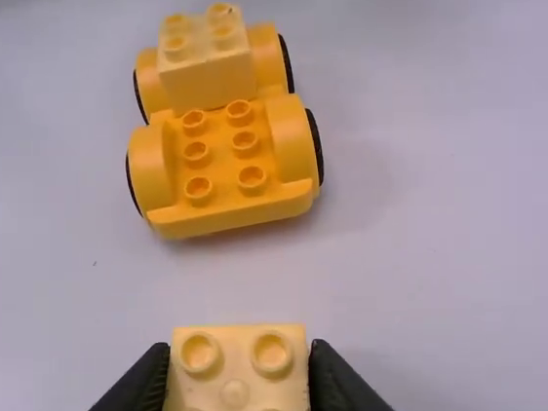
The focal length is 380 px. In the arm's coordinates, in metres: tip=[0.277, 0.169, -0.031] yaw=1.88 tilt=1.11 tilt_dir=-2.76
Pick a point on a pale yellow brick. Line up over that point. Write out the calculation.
Pale yellow brick: at (207, 67)
Going straight down, the gripper lands at: (239, 362)
Offset right in the picture ≈ -0.005 m
Offset up in the picture ≈ 0.087 m
Picture right, in the arm's axes = (cos(yaw), sin(yaw)) = (cos(1.88), sin(1.88)) = (-0.304, 0.953)
Picture up, in the arm's axes = (-sin(yaw), cos(yaw)) = (-0.953, -0.304)
Move = offset right × picture right + offset up × picture up = -0.005 × (-0.304, 0.953) + 0.087 × (-0.953, -0.304) = (-0.081, -0.031) m
Target = tip + move = (0.277, 0.169) + (-0.081, -0.031) = (0.196, 0.138) m
Distance to move = √((-0.081)² + (-0.031)²) = 0.087 m
Lined up before moving (within 0.02 m)? 0.087 ≥ 0.02, so no
